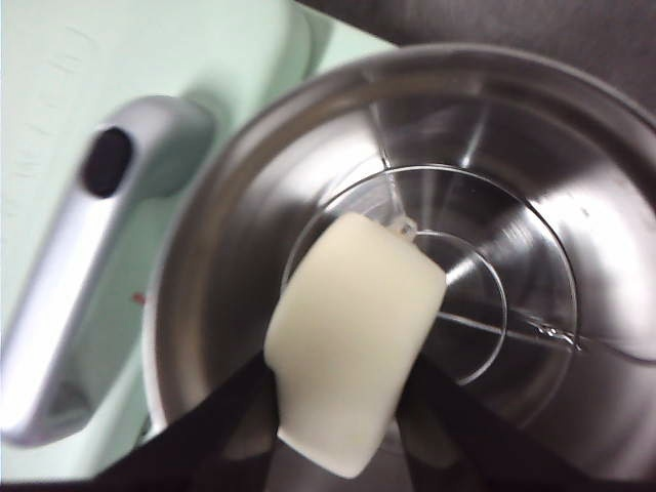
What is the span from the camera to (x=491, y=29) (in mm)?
243

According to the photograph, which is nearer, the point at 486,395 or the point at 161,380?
the point at 161,380

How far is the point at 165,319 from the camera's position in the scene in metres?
0.132

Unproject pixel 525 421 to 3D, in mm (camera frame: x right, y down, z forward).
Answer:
(66, 62, 162)

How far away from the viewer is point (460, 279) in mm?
185

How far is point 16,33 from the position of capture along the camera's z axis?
194mm

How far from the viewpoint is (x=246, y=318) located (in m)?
0.163

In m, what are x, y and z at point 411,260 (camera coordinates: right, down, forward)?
(0.017, 0.004, 0.104)

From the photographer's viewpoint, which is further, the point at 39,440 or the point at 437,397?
the point at 39,440

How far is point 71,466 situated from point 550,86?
0.784 feet

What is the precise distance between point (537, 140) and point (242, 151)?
0.088m

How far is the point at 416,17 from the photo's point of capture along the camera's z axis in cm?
24.6

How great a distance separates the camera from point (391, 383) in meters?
0.094

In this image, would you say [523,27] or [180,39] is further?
[523,27]

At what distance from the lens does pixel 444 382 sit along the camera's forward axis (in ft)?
0.312

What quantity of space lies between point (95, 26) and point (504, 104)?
6.31 inches

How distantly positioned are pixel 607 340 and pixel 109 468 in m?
0.156

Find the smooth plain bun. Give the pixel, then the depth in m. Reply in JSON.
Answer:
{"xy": [353, 343], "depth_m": 0.096}
